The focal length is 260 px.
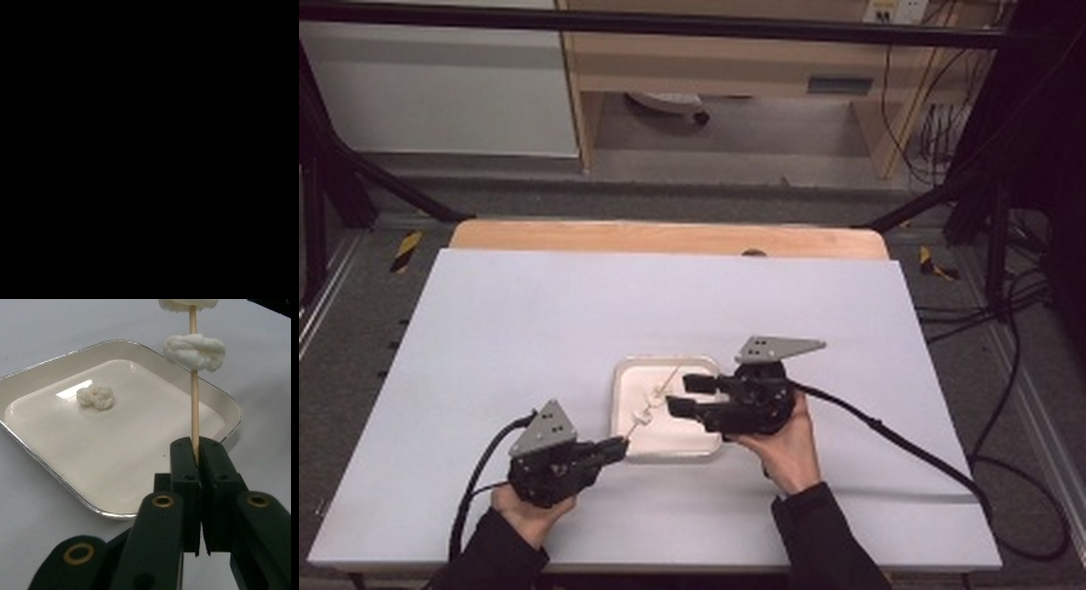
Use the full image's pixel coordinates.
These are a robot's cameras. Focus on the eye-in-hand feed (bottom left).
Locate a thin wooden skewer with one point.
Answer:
[194,390]

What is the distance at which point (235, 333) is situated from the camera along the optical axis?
1.175 ft

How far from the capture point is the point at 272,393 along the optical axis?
0.268m

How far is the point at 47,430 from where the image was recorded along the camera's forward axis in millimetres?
193

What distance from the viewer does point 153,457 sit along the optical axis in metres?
0.187

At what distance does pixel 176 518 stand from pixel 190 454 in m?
0.033

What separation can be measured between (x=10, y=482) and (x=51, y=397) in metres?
0.080

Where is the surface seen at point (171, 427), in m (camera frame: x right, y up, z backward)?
(0.021, 0.014, -0.210)

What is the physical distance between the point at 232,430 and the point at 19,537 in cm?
15.2

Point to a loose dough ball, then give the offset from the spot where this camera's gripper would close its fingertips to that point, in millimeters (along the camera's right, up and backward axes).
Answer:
(97, 397), offset (-55, 44, -95)

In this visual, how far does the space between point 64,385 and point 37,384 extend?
22 mm

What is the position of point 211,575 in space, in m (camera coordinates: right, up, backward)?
(0.036, -0.071, -0.139)

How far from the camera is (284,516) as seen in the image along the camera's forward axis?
0.195ft

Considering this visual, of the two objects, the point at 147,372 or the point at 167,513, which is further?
the point at 147,372

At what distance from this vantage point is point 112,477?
0.565 ft

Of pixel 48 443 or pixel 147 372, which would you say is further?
pixel 147 372

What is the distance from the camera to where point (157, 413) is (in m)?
0.218

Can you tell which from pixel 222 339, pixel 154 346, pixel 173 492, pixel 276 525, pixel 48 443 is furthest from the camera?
pixel 222 339

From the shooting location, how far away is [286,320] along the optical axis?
424 millimetres
